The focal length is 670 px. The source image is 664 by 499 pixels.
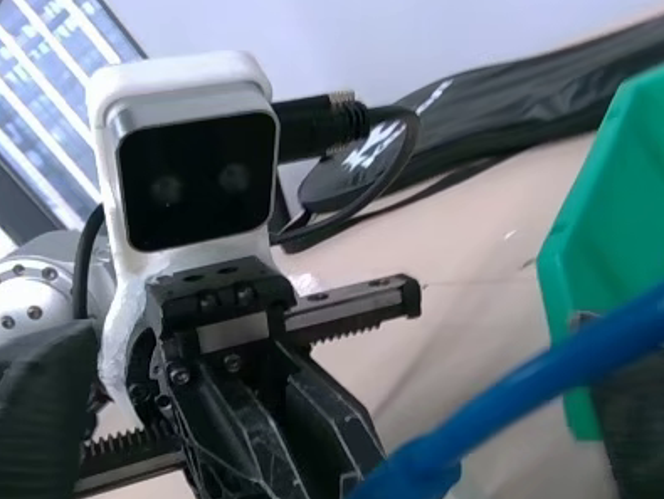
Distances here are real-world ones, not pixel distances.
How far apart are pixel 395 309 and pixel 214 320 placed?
0.228 ft

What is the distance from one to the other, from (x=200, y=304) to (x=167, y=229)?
0.022 meters

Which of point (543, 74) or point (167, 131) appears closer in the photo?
point (167, 131)

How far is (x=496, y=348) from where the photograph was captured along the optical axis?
0.314 m

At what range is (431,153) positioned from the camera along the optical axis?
53.9cm

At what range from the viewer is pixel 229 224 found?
175 millimetres

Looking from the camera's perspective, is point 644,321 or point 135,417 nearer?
point 644,321

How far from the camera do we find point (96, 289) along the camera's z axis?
25.4 centimetres

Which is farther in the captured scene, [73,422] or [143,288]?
[143,288]

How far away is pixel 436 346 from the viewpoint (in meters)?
0.349

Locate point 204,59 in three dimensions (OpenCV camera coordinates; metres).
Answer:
(-0.034, -0.050, 0.173)

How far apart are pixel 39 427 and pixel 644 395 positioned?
2.88 inches

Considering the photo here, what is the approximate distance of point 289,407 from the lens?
16.0 cm

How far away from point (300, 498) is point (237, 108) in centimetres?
9.3

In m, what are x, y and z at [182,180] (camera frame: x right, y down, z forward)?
(-0.038, -0.017, 0.166)

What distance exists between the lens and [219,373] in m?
0.166

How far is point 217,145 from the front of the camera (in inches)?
6.53

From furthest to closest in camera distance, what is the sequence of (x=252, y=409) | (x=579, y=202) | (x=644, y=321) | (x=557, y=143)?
(x=557, y=143)
(x=579, y=202)
(x=252, y=409)
(x=644, y=321)

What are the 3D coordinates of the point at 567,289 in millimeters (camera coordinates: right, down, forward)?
(72, 13, 211)

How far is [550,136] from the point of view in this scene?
0.464 meters

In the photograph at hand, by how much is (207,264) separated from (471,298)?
0.714ft

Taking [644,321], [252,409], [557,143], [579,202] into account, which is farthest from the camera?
[557,143]

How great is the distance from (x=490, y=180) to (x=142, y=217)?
1.208 ft
